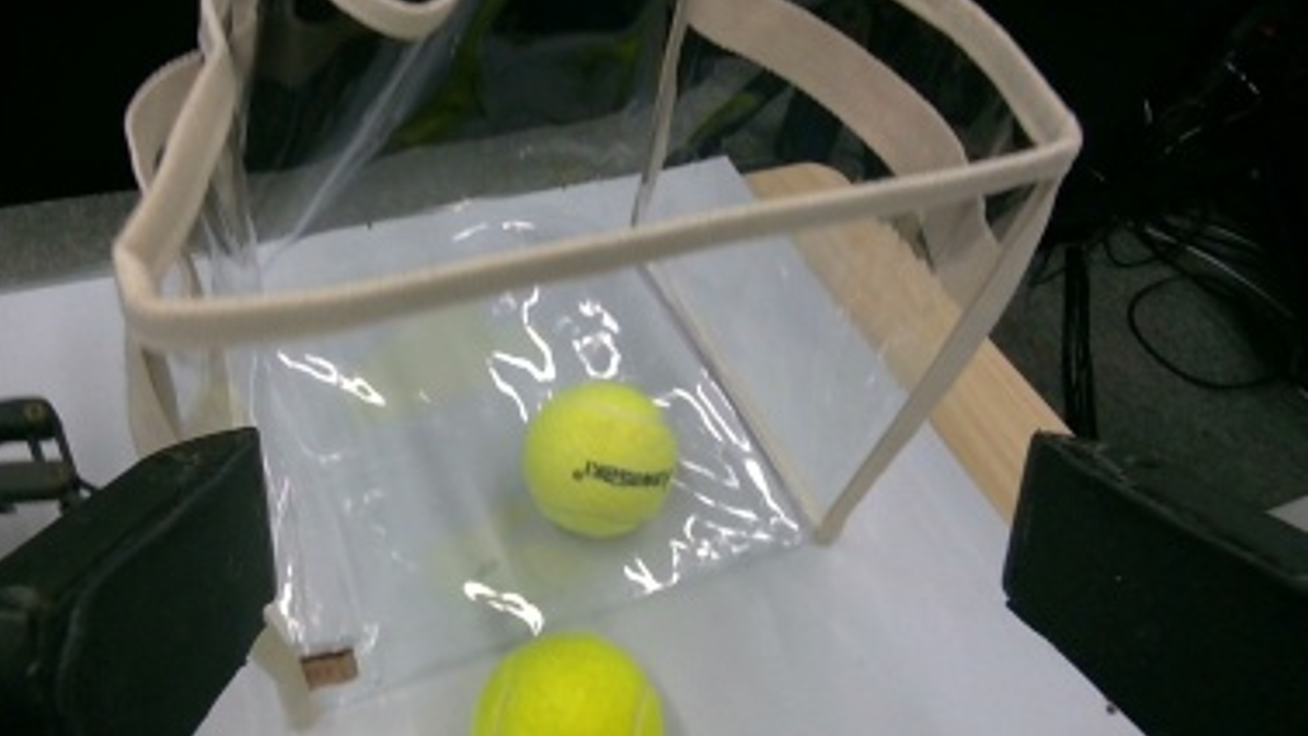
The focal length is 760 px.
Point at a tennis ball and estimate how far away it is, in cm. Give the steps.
Location: (570, 716)
Edge pixels: (473, 729), (660, 729)
Size in pixels = 660 − 473 = 187 px
Real size ≈ 6.3 cm
Depth = focal length × real size / size in pixels = 760 × 6.3 / 187 = 25.6 cm
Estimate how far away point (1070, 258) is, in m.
1.47
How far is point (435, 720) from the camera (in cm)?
29.6
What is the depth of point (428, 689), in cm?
30.2
